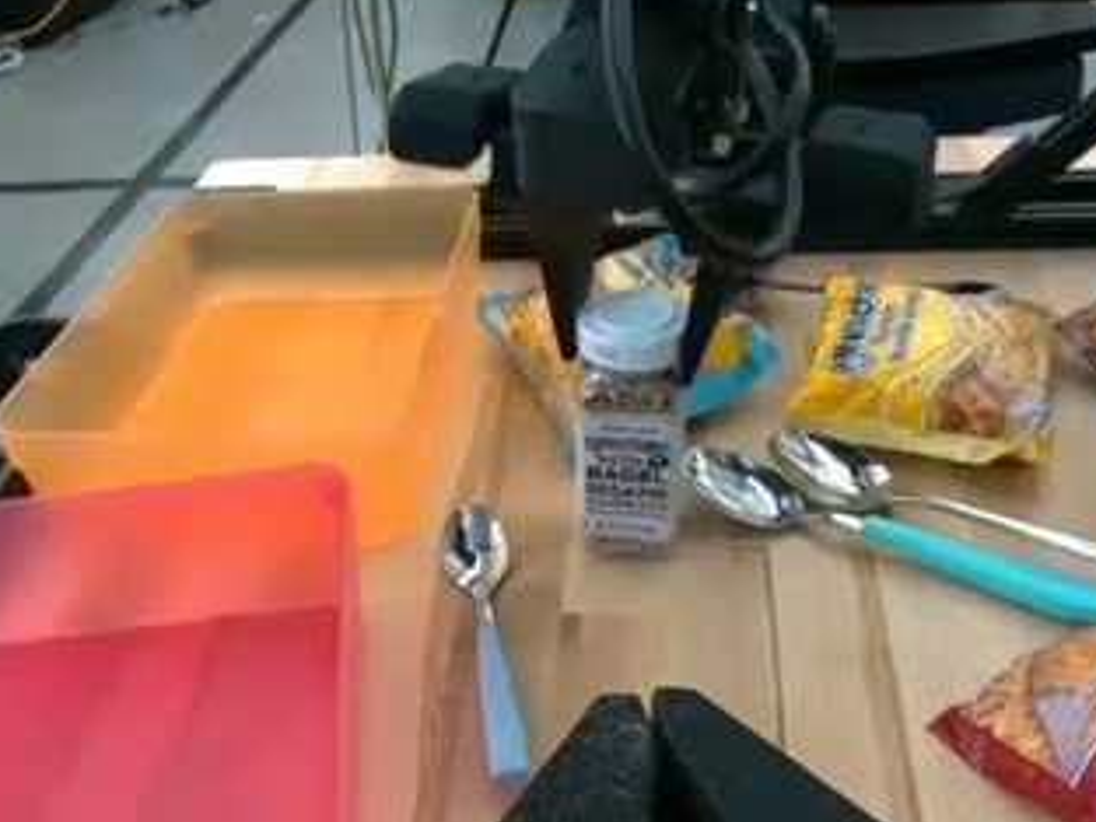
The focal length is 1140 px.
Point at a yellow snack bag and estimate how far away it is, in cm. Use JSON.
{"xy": [919, 369], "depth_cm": 53.1}
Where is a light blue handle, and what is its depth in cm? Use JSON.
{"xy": [491, 627], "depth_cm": 46.5}
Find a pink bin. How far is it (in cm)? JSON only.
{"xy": [75, 732], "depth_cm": 44.4}
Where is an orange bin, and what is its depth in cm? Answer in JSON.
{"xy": [250, 344], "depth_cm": 66.9}
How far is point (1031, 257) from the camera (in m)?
0.681
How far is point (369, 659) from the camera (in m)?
0.464
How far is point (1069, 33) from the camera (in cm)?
127.7
